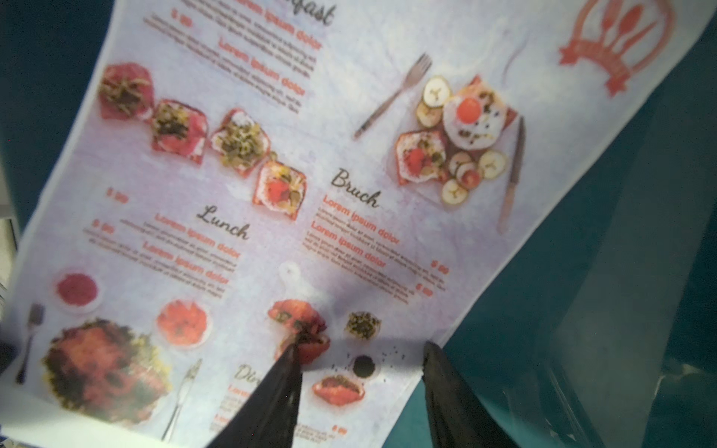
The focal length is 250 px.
left or right from the gripper to the menu at [314, 164] = left
wrist-cam vertical offset from the tool axis to the menu at [314, 164] = 2.7 inches up
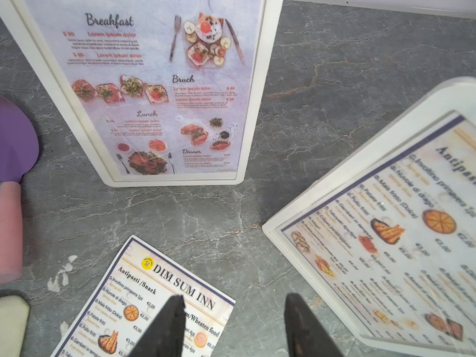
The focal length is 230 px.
left or right from the gripper to the framed SPECIAL MENU sheet at [148, 57] = left
wrist-cam vertical offset from the tool axis to the framed SPECIAL MENU sheet at [148, 57] = 3.5 inches up
